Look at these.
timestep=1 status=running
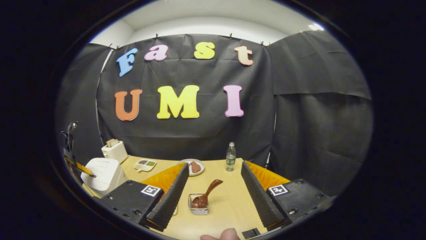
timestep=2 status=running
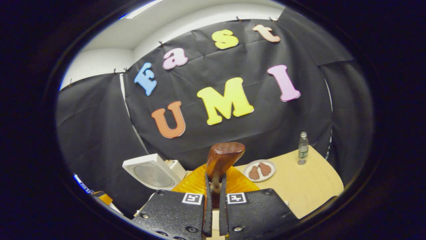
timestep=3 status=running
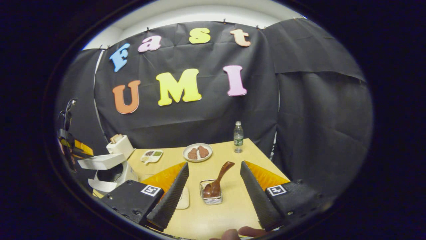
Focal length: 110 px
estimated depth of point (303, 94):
611 millimeters
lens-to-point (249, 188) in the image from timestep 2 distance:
76 millimeters
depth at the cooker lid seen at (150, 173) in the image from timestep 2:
357 millimeters
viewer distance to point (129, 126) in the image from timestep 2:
757 millimeters
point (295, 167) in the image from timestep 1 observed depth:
642 millimeters
